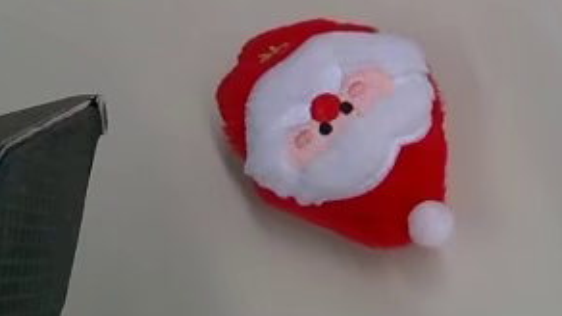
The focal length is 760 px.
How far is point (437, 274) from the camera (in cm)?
20.7
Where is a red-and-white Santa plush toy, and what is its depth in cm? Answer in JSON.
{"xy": [330, 106], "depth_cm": 19.6}
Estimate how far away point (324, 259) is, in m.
0.214
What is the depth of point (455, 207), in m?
0.216
